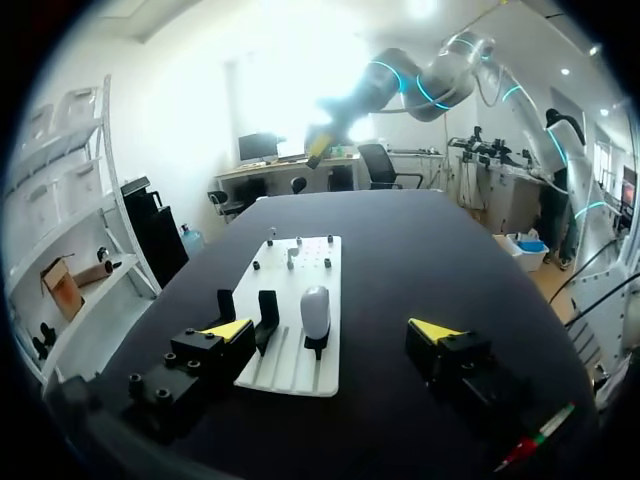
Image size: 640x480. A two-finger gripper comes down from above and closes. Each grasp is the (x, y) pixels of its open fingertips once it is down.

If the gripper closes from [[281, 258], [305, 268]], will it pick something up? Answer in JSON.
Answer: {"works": true}

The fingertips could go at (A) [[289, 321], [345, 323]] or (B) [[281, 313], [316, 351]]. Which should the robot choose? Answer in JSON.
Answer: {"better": "A", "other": "slips"}

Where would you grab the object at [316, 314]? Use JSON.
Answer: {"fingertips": [[294, 322], [340, 323]]}

